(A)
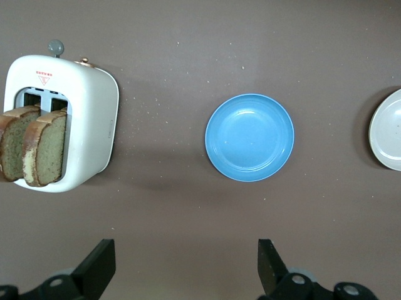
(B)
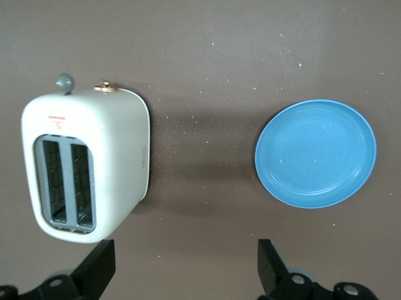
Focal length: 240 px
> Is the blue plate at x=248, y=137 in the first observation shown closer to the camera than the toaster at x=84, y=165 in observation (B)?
no
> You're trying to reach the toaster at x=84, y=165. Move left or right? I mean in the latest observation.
left
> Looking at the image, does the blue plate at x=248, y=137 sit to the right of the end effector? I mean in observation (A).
yes
